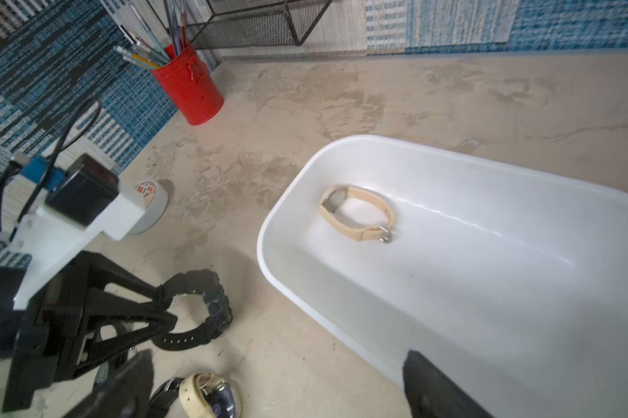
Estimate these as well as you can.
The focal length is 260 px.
how much further forward from the fingertips to the tan watch at x=337, y=194 -> About 20.3 cm.
what sideways move puts the gripper in line with the tan watch at x=337, y=194? -> 6.2 cm right.
